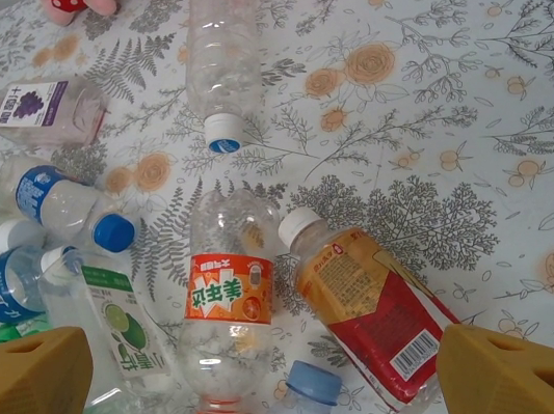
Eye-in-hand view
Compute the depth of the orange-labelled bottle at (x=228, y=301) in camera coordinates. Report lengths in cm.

Approx. 25.1 cm

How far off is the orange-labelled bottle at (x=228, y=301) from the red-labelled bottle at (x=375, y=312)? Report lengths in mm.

Approx. 88 mm

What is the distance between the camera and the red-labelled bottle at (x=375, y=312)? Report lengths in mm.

Approx. 217 mm

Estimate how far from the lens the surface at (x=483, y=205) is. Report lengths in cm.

Approx. 27.0 cm

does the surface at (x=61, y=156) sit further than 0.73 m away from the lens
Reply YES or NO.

NO

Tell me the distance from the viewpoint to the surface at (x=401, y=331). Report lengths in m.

Approx. 0.209 m

